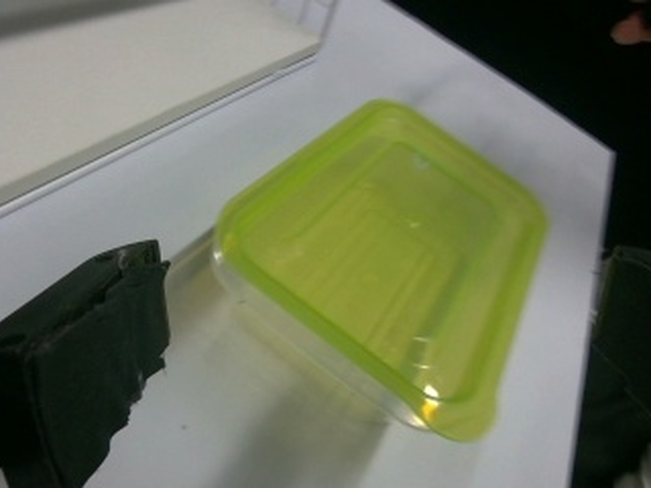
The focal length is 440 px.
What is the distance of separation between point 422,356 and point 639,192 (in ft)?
1.482

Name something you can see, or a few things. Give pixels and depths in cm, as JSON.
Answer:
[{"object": "green-lidded box", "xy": [387, 253], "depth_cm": 23.6}]

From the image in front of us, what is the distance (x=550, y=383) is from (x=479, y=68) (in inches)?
13.33

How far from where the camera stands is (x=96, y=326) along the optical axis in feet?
0.223

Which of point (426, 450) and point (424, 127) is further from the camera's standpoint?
point (424, 127)

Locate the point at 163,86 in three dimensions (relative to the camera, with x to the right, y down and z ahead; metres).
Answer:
(-0.085, -0.083, 0.235)

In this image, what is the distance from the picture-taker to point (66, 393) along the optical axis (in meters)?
0.062

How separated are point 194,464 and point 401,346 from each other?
99mm

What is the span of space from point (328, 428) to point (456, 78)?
0.349 metres

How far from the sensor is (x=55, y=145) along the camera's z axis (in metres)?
0.189

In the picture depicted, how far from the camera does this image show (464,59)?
1.447ft

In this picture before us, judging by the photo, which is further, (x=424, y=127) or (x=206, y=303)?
(x=424, y=127)

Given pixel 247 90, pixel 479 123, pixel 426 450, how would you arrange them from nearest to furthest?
pixel 426 450 < pixel 247 90 < pixel 479 123

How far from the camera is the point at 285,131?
272mm

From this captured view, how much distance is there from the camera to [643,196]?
0.497 metres

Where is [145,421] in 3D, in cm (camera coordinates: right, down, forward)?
(-6.1, 6.0, 15.0)

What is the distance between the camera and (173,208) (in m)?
0.208

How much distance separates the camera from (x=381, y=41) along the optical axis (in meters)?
0.397
